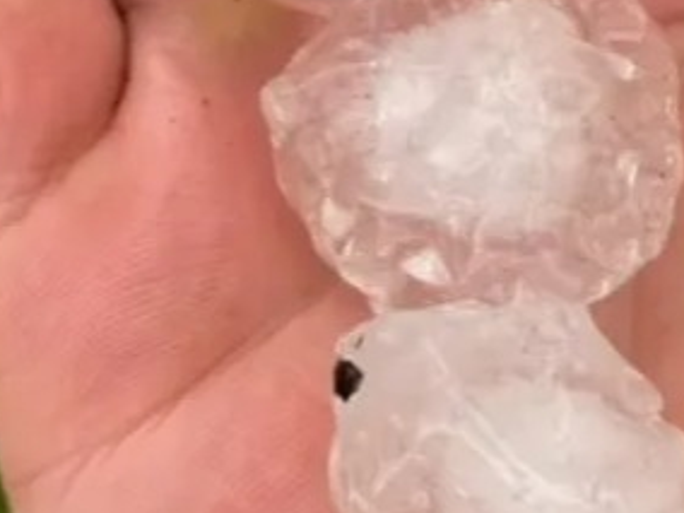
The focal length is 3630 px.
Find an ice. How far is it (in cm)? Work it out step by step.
Pixel: (487, 133)
Endpoints: (280, 172), (675, 99)
Span in the image = √((675 − 280)² + (172 − 99)²) = 402 px
Physical span ≈ 3.1 cm
Depth = focal length × physical span ÷ span in the image = 3630 × 3.1 ÷ 402 = 28.0 cm
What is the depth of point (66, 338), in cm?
27.9
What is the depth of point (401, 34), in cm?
28.2
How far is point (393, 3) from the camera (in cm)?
28.4
